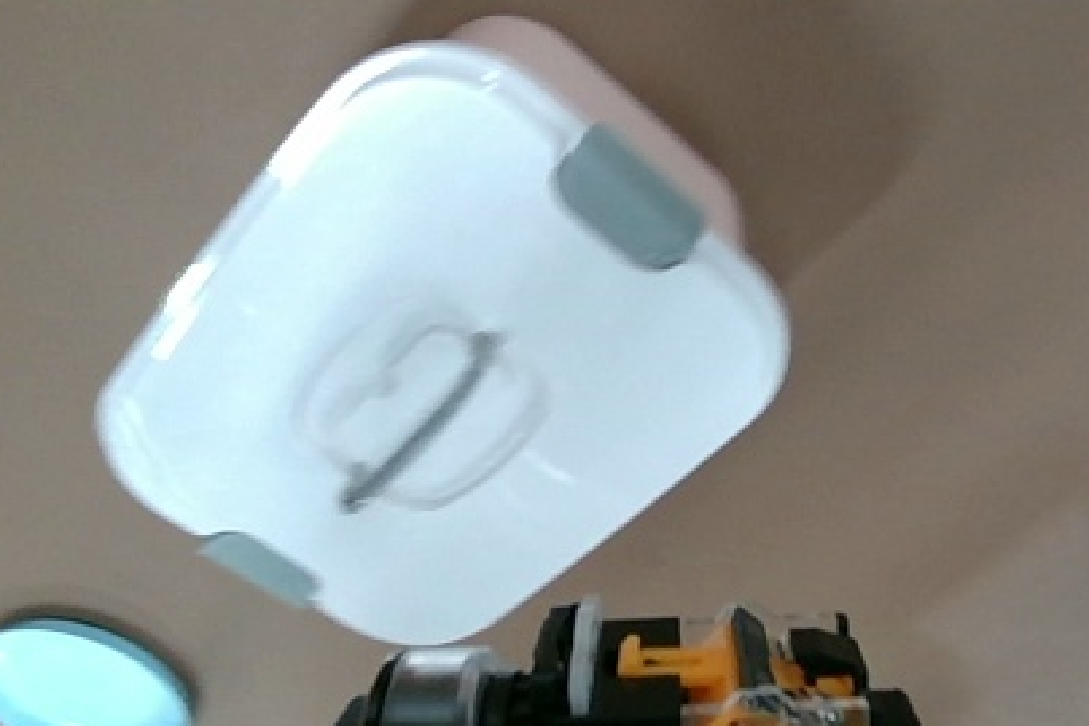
the box measured length = 33.2 cm.
the box real width = 23.6 cm.
the box distance from lens = 46.7 cm.
